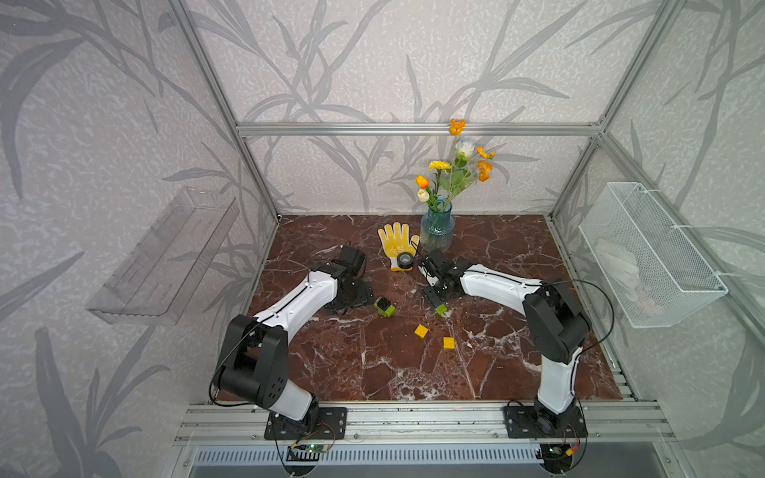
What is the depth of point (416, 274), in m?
1.050
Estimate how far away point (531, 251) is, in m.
1.113
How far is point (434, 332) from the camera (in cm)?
91.3
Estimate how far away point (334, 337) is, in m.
0.903
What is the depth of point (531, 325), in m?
0.522
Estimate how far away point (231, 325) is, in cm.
45.4
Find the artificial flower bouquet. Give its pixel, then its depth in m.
(450, 181), 0.968 m
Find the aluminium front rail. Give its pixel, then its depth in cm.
(369, 424), 76.5 cm
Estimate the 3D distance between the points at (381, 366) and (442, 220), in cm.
51.1
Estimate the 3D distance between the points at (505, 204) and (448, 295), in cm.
63.5
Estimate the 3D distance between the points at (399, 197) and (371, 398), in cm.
73.9
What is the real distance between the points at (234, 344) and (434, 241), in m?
0.753
